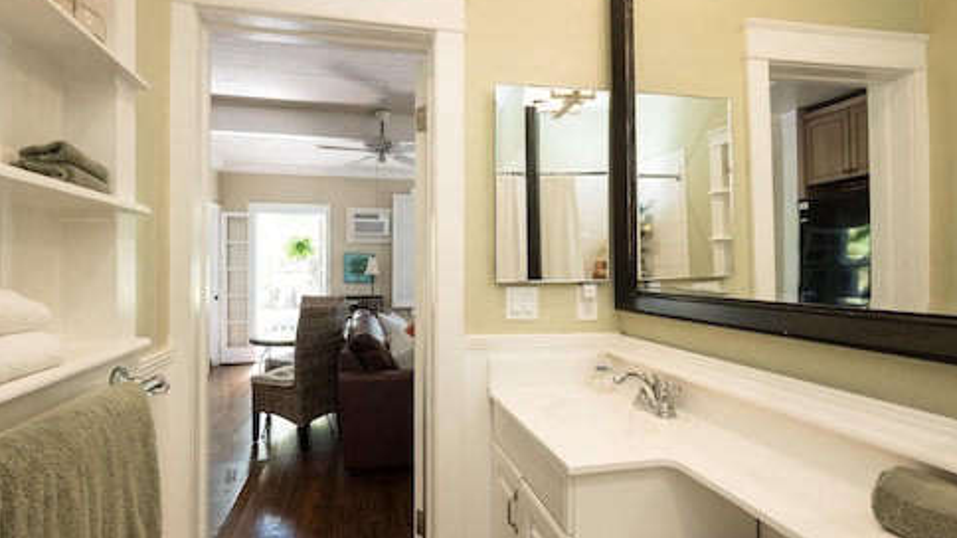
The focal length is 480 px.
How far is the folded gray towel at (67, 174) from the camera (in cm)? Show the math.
Endpoints: (12, 161), (110, 190)
True span: about 19.3 cm
Span in pixels = sqrt((110 - 12)^2 + (190 - 161)^2) = 102 px
Distance from the camera = focal length * true span / span in pixels = 480 * 19.3 / 102 = 90.8 cm
